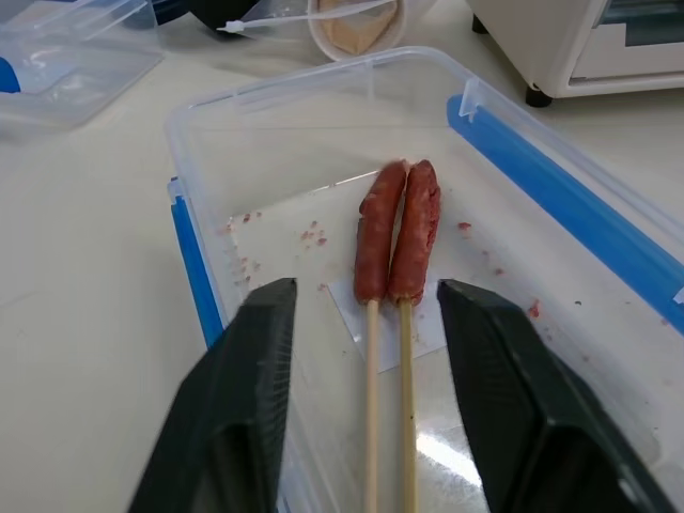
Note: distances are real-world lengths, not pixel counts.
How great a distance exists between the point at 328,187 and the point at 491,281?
107mm

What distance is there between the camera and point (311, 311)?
7.66 inches

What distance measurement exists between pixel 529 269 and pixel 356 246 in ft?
0.272

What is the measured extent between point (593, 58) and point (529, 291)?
16.0cm

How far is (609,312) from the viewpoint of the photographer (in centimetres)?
17.5

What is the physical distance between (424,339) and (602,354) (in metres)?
0.070

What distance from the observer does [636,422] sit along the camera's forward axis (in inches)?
5.89

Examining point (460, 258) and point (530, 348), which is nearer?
point (530, 348)

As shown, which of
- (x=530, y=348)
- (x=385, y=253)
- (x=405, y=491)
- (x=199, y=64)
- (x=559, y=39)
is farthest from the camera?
(x=199, y=64)

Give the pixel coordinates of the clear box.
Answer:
(556,192)

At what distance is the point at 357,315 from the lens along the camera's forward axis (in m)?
0.190

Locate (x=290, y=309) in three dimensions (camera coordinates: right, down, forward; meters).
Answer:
(-0.011, 0.011, 0.088)

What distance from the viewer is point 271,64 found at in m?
0.357

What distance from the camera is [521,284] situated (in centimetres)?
19.0

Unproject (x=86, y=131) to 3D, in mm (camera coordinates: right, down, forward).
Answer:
(-193, -95, 316)

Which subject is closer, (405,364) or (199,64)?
(405,364)

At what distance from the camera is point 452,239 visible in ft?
0.694

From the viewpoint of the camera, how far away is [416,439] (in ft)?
0.496
